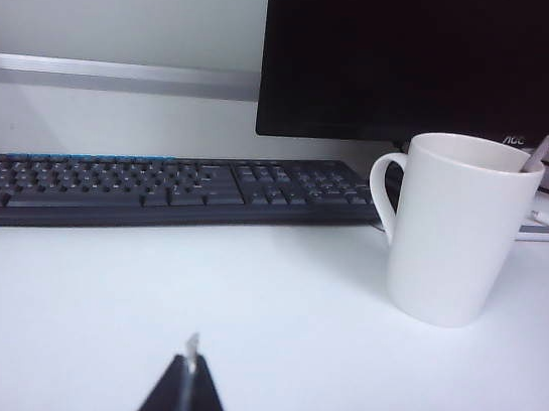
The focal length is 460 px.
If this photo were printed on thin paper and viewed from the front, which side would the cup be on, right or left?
right

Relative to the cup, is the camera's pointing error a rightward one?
no

